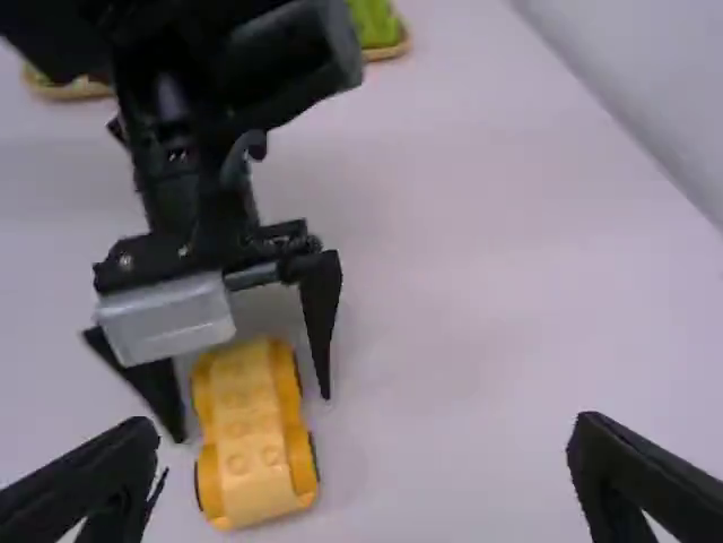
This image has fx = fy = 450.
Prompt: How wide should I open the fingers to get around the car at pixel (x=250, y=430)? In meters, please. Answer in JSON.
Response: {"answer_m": 0.052}

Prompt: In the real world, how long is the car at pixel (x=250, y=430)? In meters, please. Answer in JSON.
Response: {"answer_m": 0.089}

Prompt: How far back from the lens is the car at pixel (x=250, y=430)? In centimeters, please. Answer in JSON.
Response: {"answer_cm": 21.8}

